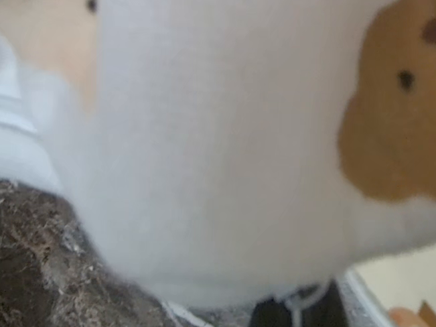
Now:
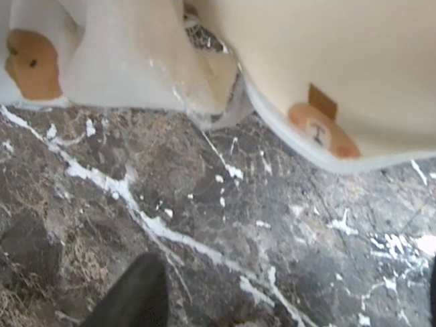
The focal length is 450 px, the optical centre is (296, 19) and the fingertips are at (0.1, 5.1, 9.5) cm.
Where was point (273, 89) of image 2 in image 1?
[381, 288]
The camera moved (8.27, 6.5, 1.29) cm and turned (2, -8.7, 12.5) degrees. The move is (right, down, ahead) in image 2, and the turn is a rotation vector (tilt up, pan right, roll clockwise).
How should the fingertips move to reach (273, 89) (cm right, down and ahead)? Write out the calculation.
Match in image 1: (381, 288)
Lens distortion: small
With the camera's turn undone = (381, 288) rotated by (-2, 8.7, -12.5) degrees = (520, 290)
Shift in x = 520 - 273 = 247 px
Pixels from centre = 520 - 296 = 224 px
Depth = (focal length · move right - pixels from centre · move ahead) / shift = (450 · 8.27 - 224 · 1.29) / 247 = (3721.5 - 288.96) / 247 = 3432.54 / 247 = 13.9 cm
Right of the camera ≈ -0.7 cm
Down from the camera ≈ 2.0 cm
Offset = (right, down, depth) - fingertips = (-0.7, 2.0, 13.9) - (0.1, 5.1, 9.5) = (-0.8, -3.1, 4.4) cm
Would the fingertips close on that exact spot? no
